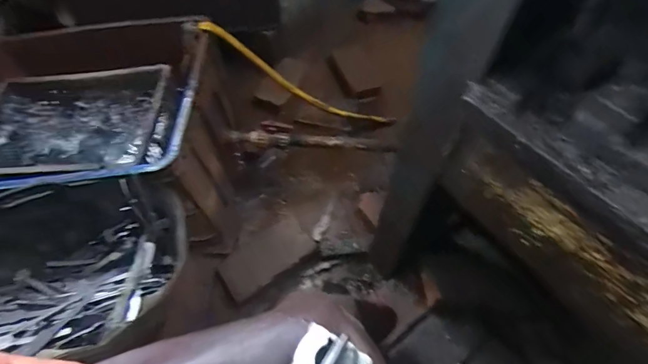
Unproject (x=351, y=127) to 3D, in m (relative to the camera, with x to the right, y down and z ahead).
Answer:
(0.101, -0.197, 1.310)

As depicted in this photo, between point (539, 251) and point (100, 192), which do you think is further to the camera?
point (539, 251)

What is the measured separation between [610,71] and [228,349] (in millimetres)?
491

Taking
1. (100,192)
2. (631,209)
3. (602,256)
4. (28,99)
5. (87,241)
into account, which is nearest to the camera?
(631,209)

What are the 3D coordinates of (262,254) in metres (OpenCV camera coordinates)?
(-0.160, 0.189, 0.937)

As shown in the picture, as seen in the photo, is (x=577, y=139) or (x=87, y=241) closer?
(x=577, y=139)

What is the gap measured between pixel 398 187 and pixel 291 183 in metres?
0.49

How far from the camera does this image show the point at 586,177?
1.074 feet

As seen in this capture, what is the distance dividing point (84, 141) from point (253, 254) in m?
0.55

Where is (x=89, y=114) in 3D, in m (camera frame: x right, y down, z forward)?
(-0.669, -0.193, 1.026)

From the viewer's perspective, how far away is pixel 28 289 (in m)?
0.69

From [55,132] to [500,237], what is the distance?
120.3 centimetres

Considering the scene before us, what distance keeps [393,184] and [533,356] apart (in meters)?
0.48

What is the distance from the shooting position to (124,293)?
653mm

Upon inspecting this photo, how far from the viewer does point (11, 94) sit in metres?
1.02

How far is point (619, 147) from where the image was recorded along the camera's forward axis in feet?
1.02

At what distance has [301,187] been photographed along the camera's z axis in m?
1.12

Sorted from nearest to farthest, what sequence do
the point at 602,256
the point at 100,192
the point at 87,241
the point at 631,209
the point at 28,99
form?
the point at 631,209 → the point at 602,256 → the point at 100,192 → the point at 87,241 → the point at 28,99

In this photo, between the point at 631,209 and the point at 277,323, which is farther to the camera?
the point at 277,323

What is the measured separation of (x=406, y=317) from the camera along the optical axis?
2.751 ft

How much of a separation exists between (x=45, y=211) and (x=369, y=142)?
751 mm

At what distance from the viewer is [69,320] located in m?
0.63

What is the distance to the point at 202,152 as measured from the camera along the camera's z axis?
81.7 cm
